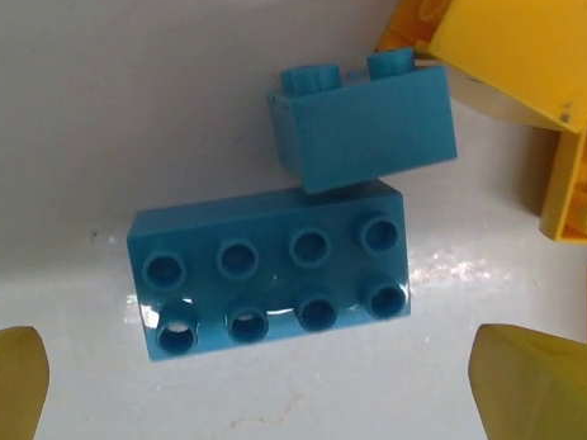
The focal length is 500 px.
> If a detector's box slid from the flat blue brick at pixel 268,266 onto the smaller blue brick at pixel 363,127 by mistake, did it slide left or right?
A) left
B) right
B
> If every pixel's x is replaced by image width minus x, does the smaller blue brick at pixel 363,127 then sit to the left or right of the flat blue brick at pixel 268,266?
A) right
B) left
B
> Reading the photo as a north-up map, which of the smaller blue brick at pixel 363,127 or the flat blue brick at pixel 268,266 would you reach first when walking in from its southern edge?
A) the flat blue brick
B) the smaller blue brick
A
